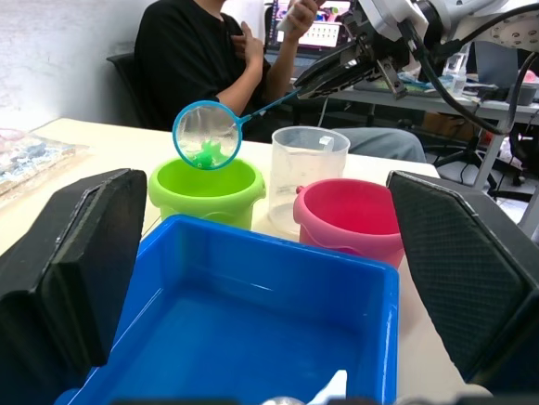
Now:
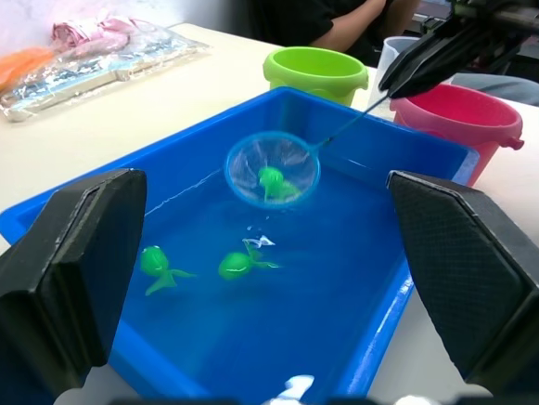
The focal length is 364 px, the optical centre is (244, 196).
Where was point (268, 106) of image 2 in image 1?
[160, 245]
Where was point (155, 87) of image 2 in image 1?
[26, 212]
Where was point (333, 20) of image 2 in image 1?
[218, 96]
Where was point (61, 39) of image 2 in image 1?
out of view
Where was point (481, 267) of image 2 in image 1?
on the gripper
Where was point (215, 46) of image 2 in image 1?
[97, 144]
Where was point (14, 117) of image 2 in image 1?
out of view
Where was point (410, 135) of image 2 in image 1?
[322, 257]
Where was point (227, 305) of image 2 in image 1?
out of view
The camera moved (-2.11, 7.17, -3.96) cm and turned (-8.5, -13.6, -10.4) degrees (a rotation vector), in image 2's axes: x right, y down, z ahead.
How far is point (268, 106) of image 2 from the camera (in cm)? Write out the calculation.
Same point in image 1: (160, 245)
Lens distortion: small
Corrected for the turn = (160, 245) rotated by (8.5, 13.6, 10.4) degrees = (245, 182)
Shift in y = 182 - 106 = 76 px
Pixels from centre = 182 - 196 = -14 px
Depth = (focal length * move down - pixels from centre * move ahead) / shift = (364 * 7.17 - (-14) * (-3.96)) / 76 = (2609.88 - 55.44) / 76 = 2554.44 / 76 = 33.6 cm
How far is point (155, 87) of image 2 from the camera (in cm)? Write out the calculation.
Same point in image 1: (26, 212)
Lens distortion: small
Corrected for the turn = (26, 212) rotated by (8.5, 13.6, 10.4) degrees = (134, 130)
Shift in y = 130 - 87 = 43 px
Pixels from centre = 130 - 196 = -66 px
Depth = (focal length * move down - pixels from centre * move ahead) / shift = (364 * 7.17 - (-66) * (-3.96)) / 43 = (2609.88 - 261.36) / 43 = 2348.52 / 43 = 54.6 cm
